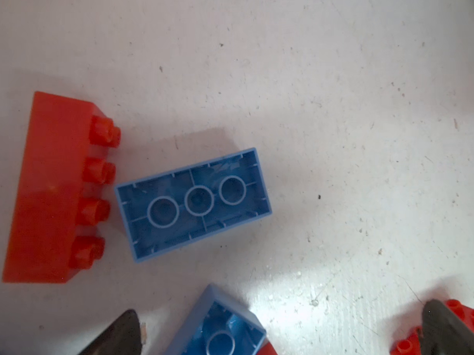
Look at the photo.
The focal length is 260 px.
Prompt: quick check: gripper to the left of the red lego at column 53, row 191? Answer yes or no.
Response: No

Prompt: If the camera-carrying gripper advances 0.04 m, do the fingertips travel past the point even with the red lego at column 53, row 191? Answer yes or no.
Response: Yes

